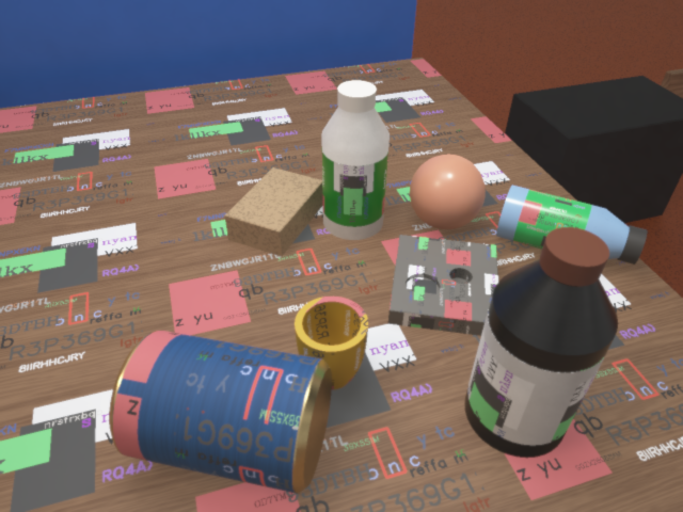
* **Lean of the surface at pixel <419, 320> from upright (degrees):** 0 degrees
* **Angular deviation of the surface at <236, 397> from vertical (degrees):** 68 degrees
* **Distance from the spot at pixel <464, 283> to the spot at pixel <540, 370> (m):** 0.17 m
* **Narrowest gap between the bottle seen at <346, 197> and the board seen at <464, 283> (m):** 0.03 m
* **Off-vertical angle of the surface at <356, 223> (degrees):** 1 degree
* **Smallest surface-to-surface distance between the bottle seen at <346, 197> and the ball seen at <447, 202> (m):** 0.02 m
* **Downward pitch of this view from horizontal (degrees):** 41 degrees
